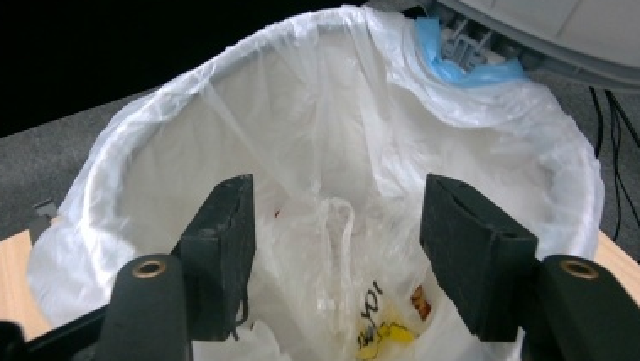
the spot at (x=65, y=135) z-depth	120.1 centimeters
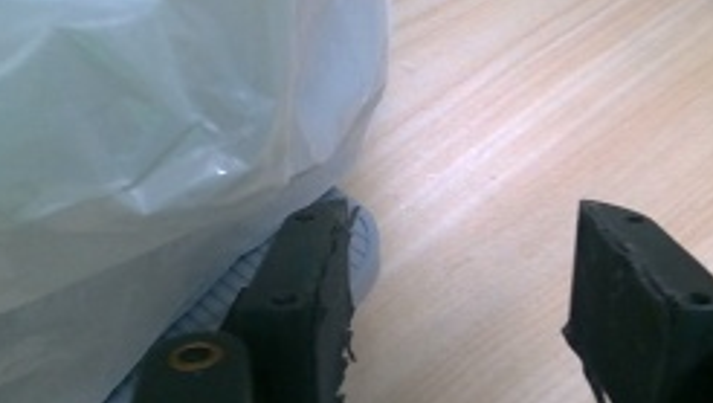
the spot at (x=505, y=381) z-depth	15.0 centimeters
